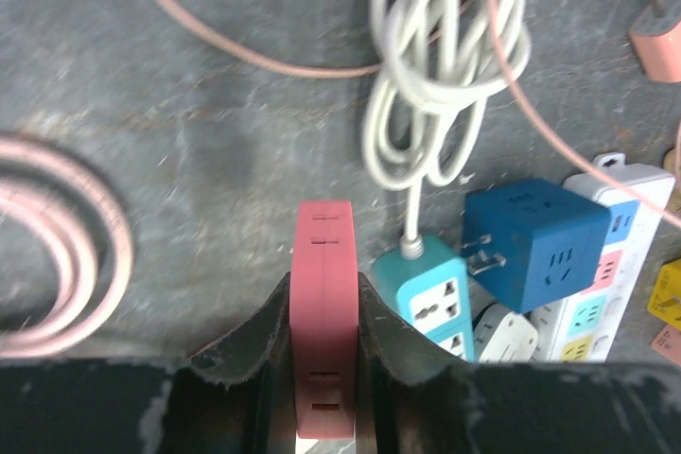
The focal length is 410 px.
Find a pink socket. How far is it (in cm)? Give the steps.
Location: (323, 314)
Edge pixels: (289, 320), (357, 320)
Size in the image = 357 - 289 = 68 px
Actual size ≈ 1.6 cm
Distance from the camera = focal length · actual size / size in the image = 410 · 1.6 / 68 = 9.6 cm
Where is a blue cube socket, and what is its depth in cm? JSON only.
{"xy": [540, 226], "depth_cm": 22.3}
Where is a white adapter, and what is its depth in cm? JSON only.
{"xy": [506, 335], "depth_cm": 31.5}
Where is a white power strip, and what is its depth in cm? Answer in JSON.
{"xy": [576, 322], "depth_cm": 32.4}
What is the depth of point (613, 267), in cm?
30.9
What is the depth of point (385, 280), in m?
0.249
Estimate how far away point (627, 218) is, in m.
0.288
